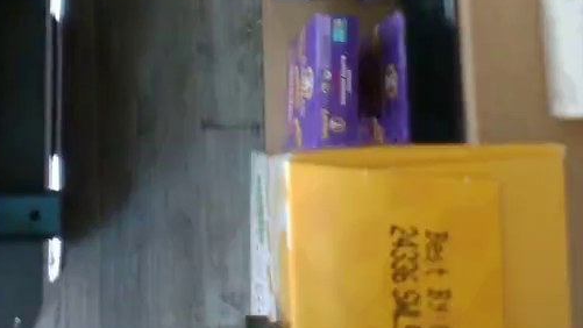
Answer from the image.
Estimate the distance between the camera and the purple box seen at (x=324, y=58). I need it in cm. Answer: roughly 72.8 cm
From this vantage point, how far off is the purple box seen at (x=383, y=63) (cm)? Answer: roughly 79.2 cm
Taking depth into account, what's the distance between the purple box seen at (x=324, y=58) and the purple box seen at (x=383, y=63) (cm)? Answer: roughly 9.9 cm
